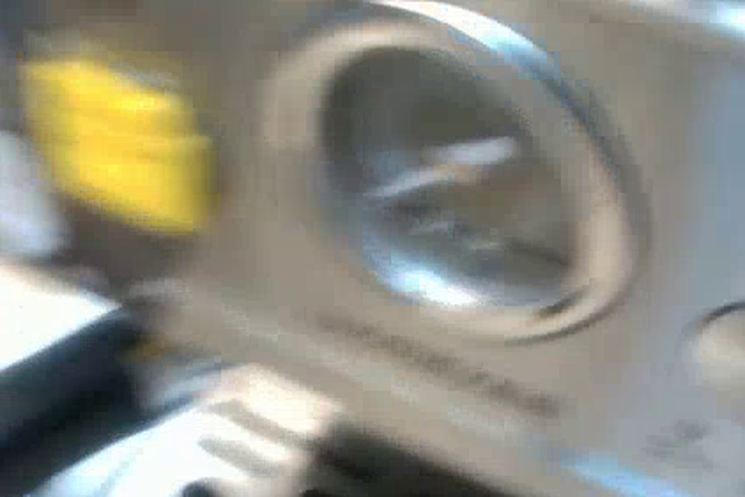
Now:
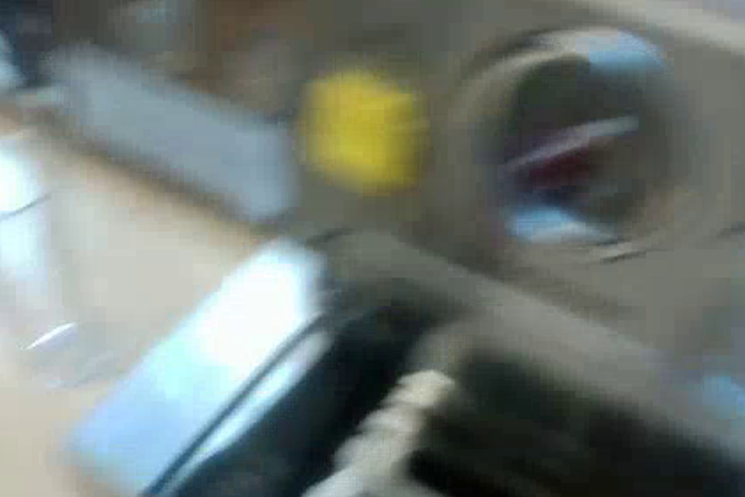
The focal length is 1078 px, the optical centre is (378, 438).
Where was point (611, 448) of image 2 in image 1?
hidden
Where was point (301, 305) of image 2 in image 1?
hidden
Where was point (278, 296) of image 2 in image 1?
hidden
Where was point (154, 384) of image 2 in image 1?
out of view
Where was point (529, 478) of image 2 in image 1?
out of view
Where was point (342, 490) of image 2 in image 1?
out of view
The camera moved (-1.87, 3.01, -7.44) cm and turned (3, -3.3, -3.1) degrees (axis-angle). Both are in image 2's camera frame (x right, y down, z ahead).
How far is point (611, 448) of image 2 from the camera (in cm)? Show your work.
In image 1: hidden, so can't triangulate
Depth ≈ 42.9 cm
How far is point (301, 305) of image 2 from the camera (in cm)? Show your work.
In image 1: hidden, so can't triangulate
Depth ≈ 50.9 cm
